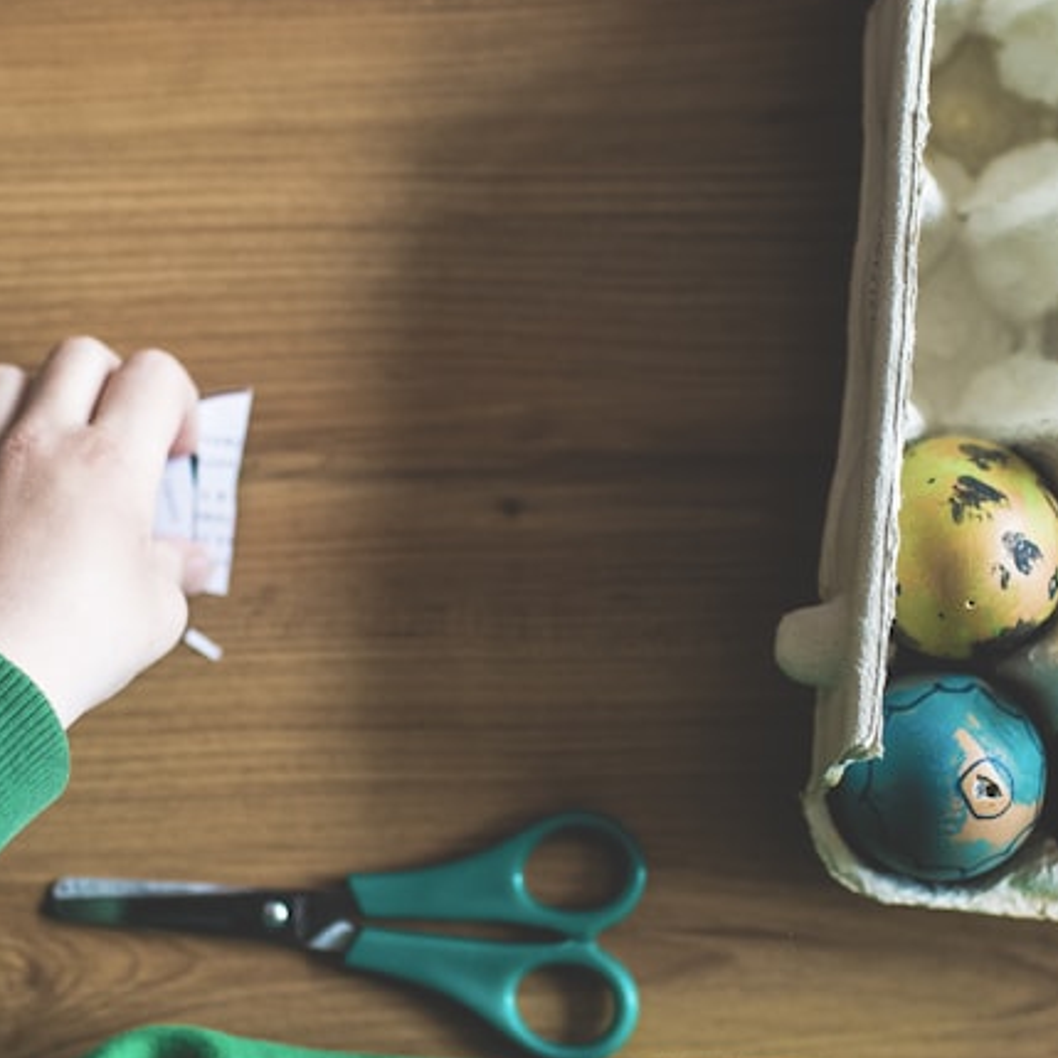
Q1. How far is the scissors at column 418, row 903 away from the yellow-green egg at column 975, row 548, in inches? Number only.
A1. 6.2

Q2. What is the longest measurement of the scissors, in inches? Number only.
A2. 5.4

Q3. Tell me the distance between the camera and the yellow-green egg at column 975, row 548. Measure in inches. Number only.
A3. 17.6

